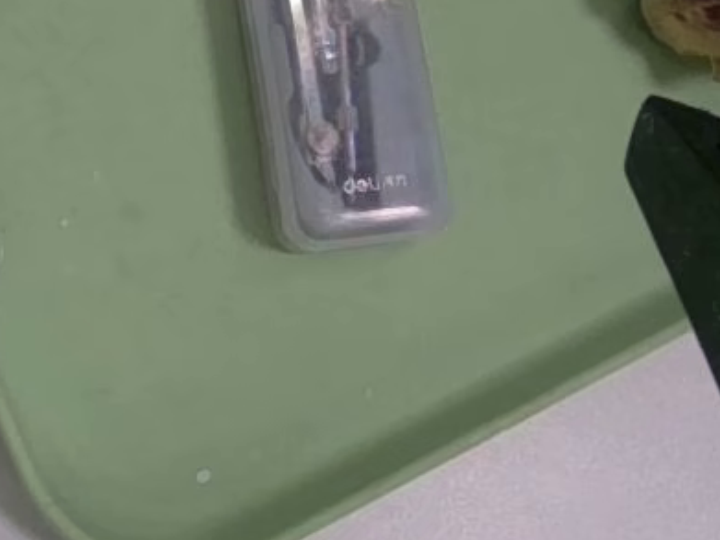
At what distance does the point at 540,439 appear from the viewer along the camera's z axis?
0.272 metres

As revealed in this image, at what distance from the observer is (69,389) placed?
22.8cm

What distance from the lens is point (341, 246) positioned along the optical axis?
0.245 meters

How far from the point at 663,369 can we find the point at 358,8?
0.351ft

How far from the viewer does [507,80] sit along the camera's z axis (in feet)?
0.902

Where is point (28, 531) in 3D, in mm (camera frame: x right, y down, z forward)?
(-63, 50, 225)

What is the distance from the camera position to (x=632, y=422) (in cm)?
28.1

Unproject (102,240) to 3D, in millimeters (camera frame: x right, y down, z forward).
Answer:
(-51, -6, 233)

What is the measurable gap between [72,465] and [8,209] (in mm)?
51

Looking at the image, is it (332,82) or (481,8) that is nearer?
(332,82)

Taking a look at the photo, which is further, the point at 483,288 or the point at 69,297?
the point at 483,288

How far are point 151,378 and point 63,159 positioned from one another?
1.85 inches

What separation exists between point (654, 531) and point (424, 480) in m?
0.055

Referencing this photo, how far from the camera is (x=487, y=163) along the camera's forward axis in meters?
0.271

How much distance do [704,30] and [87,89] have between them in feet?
0.444

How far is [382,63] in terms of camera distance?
9.79 inches

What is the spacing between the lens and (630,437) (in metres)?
0.281

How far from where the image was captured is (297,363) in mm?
248

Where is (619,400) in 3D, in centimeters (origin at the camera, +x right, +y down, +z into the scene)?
(5.4, 2.8, 28.1)

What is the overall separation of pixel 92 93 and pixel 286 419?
77 millimetres
